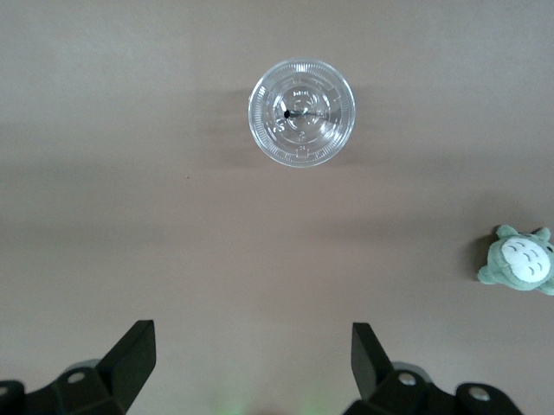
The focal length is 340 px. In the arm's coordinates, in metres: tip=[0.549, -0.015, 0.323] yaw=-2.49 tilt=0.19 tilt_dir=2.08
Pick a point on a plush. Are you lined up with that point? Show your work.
Plush: at (520, 259)
Going straight down, the gripper lands at: (275, 181)
Offset right in the image ≈ 0.331 m
Offset up in the image ≈ -0.097 m
Image right, in the arm's axes = (cos(yaw), sin(yaw)) = (cos(-2.49), sin(-2.49)) = (-0.795, -0.606)
Image up, in the arm's axes = (-sin(yaw), cos(yaw)) = (0.606, -0.795)
Move = offset right × image right + offset up × image up = 0.331 × (-0.795, -0.606) + (-0.097) × (0.606, -0.795) = (-0.322, -0.123) m
Goal = tip + move = (0.549, -0.015) + (-0.322, -0.123) = (0.227, -0.138) m
Length of the move = √((-0.322)² + (-0.123)²) = 0.345 m
Lined up (within 0.02 m)? 0.345 ≥ 0.02, so no
